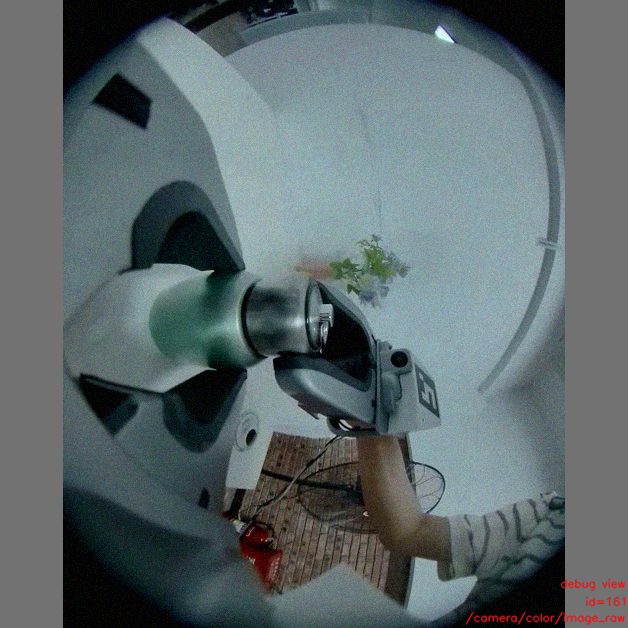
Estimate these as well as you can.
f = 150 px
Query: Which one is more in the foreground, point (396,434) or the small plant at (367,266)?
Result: point (396,434)
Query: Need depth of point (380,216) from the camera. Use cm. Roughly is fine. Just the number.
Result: 41
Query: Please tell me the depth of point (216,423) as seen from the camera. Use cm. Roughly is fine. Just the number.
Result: 5
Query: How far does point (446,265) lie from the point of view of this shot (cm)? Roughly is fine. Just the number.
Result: 45
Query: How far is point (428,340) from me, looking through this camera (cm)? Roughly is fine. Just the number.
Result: 64
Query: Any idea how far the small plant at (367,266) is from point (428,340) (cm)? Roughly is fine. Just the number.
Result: 59
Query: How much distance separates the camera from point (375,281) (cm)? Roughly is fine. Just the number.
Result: 30
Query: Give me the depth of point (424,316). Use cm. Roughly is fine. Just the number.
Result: 58
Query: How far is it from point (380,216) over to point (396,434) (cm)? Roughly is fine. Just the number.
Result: 55
